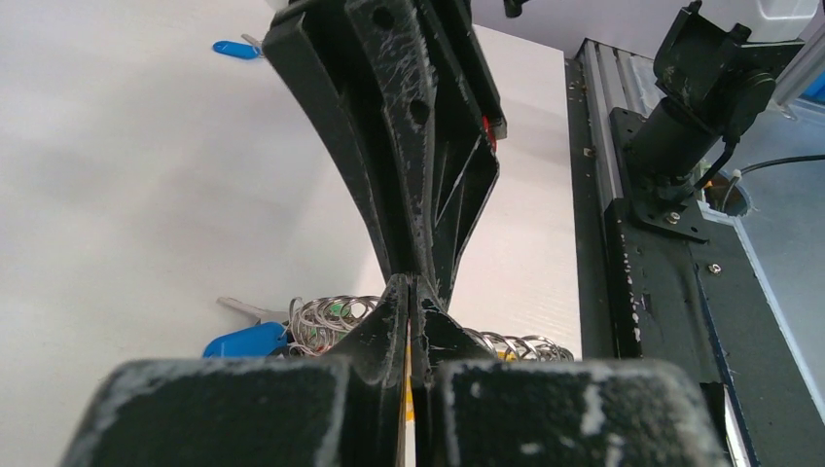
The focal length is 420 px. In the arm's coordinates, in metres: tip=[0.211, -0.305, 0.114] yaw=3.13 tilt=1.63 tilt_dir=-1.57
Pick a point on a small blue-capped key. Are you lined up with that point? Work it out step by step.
Small blue-capped key: at (228, 48)
Going straight down, the gripper lands at: (376, 400)
Gap right in the picture ≈ -0.175 m
Gap up in the picture ≈ 0.345 m
Picture right, in the arm's axes = (cos(yaw), sin(yaw)) = (cos(3.13), sin(3.13)) = (-1.000, 0.012)
Picture up, in the arm's axes = (-sin(yaw), cos(yaw)) = (-0.012, -1.000)
Move = gap right × picture right + gap up × picture up = -0.175 × (-1.000, 0.012) + 0.345 × (-0.012, -1.000) = (0.171, -0.347) m
Target = tip + move = (0.211, -0.305) + (0.171, -0.347) = (0.382, -0.652) m
Distance to move = √(0.171² + (-0.347)²) = 0.387 m
Lined up (within 0.02 m)? 0.387 ≥ 0.02, so no
